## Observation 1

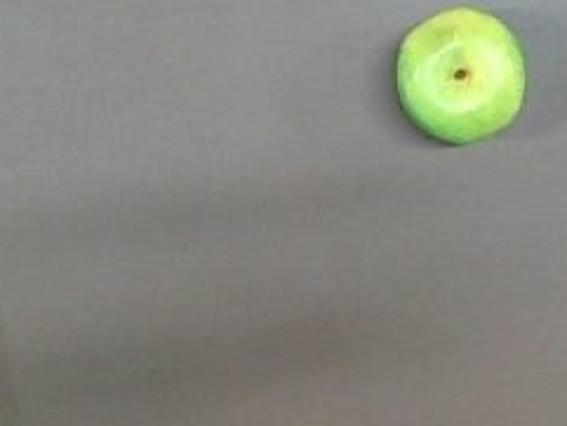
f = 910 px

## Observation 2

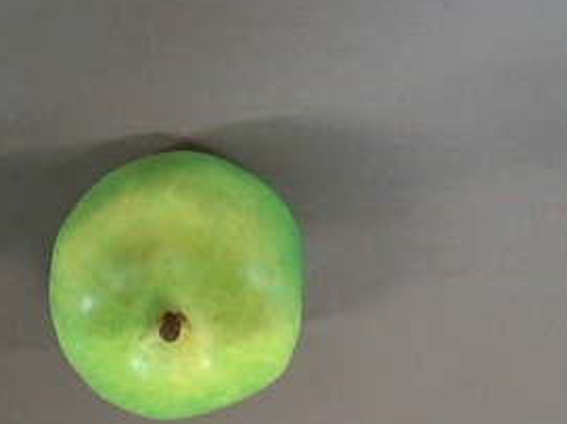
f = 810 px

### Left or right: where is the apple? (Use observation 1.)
right

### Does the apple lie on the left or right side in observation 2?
left

